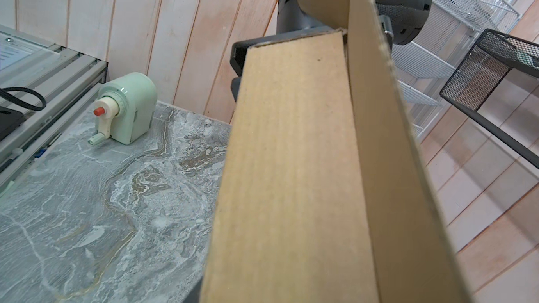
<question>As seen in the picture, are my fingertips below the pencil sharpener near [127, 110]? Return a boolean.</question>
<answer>true</answer>
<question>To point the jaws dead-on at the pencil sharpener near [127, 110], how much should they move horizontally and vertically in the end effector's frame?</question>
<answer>24.6 centimeters left / 5.4 centimeters down</answer>
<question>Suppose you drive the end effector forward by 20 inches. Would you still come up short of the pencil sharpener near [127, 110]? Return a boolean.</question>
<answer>false</answer>
